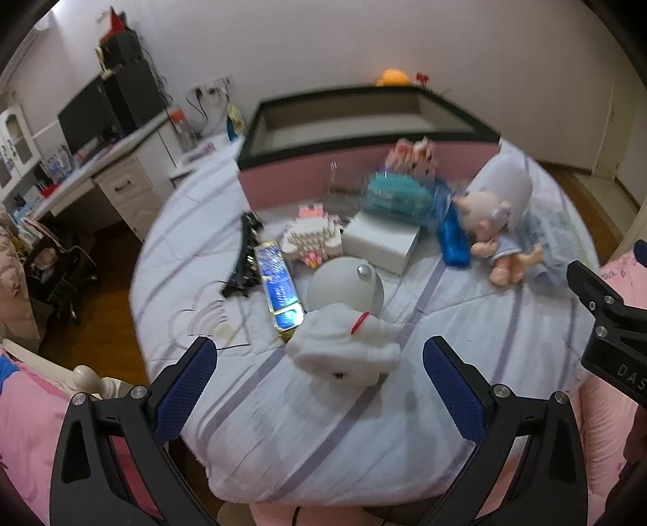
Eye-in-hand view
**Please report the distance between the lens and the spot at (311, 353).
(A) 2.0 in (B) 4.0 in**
(B) 4.0 in

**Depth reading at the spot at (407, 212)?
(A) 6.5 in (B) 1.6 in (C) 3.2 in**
(A) 6.5 in

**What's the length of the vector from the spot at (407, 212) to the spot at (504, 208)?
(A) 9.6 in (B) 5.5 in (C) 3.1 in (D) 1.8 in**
(C) 3.1 in

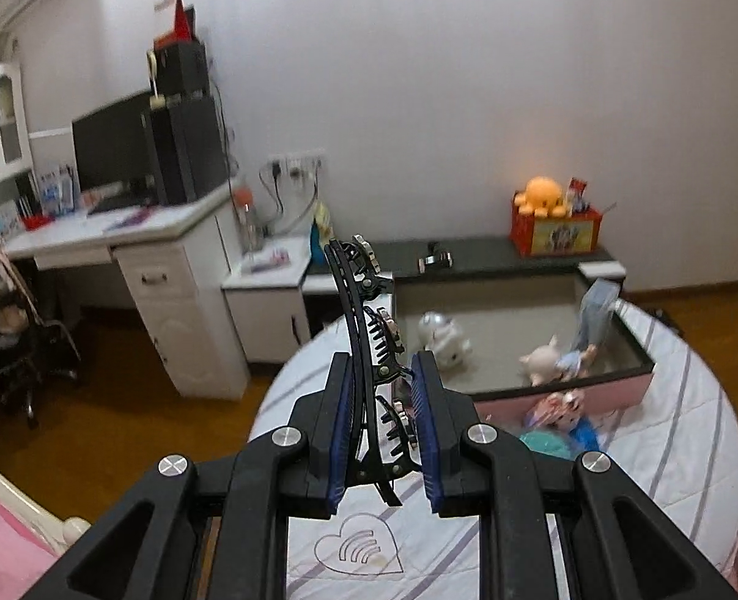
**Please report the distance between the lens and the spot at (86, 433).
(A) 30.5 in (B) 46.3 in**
(B) 46.3 in

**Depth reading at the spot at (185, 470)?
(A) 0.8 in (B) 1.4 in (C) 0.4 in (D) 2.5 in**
(D) 2.5 in

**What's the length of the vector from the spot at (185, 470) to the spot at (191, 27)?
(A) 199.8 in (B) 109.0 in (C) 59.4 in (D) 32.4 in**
(C) 59.4 in

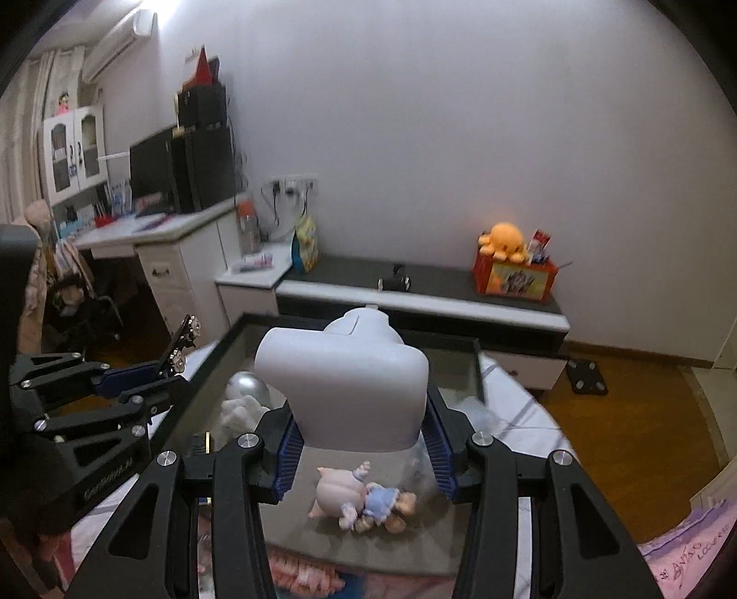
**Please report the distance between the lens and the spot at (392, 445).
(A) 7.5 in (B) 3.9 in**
(B) 3.9 in

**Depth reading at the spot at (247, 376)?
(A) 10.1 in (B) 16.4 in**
(A) 10.1 in

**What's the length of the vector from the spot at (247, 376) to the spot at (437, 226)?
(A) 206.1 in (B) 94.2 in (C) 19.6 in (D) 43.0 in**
(D) 43.0 in

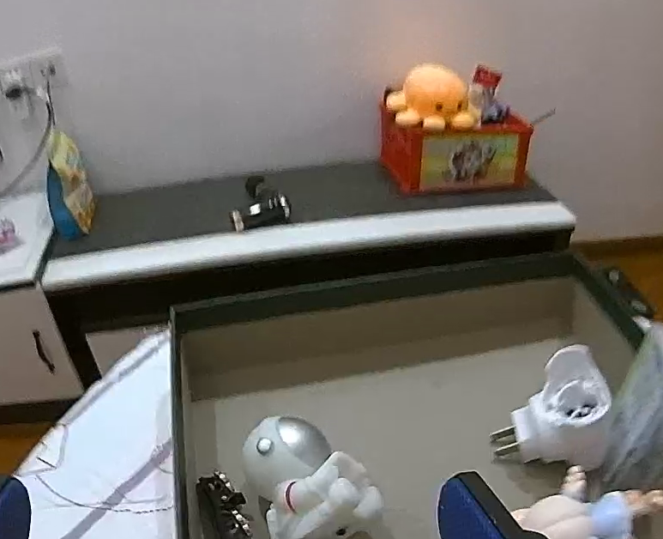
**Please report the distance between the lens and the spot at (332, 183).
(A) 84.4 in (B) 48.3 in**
(B) 48.3 in

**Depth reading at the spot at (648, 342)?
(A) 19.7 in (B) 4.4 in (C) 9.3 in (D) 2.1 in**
(C) 9.3 in

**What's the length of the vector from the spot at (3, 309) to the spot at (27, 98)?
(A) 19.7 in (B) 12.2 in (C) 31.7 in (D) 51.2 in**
(A) 19.7 in

